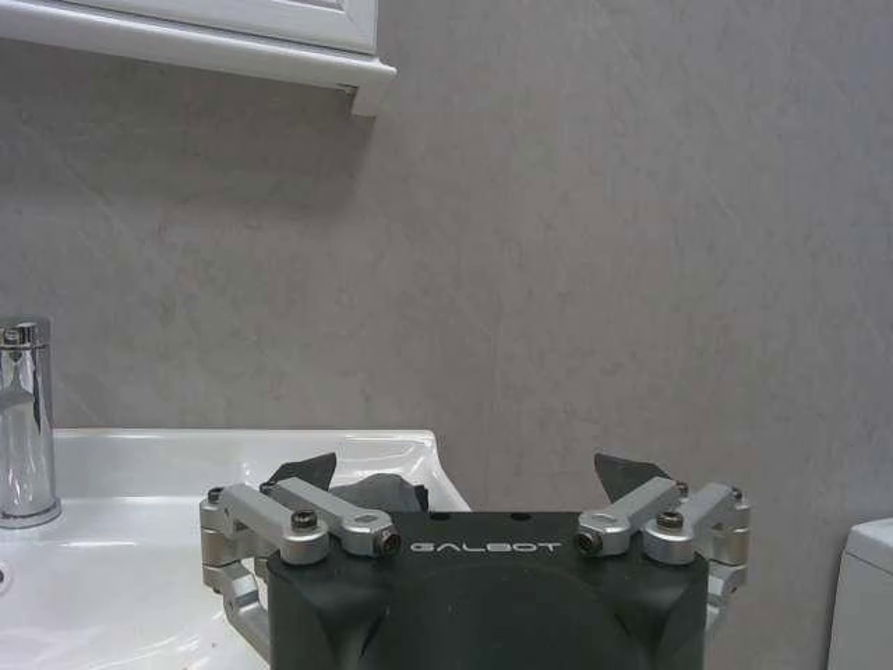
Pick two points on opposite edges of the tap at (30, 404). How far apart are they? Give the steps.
True size ≈ 19.4 cm
Edges: (30, 317), (30, 526)
Apparent size = 526 - 317 = 209 px
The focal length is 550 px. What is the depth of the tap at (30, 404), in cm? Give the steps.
Distance = focal length × true size / apparent size = 550 × 19.4 / 209 = 51.1 cm
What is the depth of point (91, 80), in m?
0.549
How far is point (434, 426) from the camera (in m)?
0.680
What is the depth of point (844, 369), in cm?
83.4
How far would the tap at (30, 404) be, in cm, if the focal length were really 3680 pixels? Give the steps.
Distance = focal length × true size / apparent size = 3680 × 19.4 / 209 = 341.6 cm
